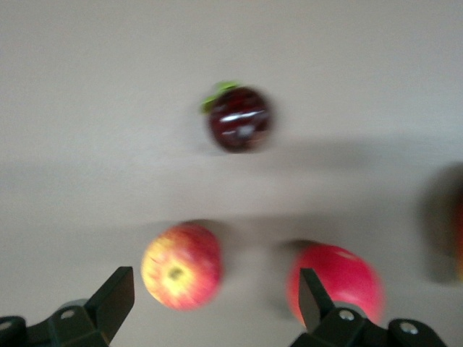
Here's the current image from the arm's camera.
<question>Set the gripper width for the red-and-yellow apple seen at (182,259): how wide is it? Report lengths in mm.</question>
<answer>71</answer>
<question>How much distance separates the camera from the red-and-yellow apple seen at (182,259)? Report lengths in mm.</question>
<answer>242</answer>
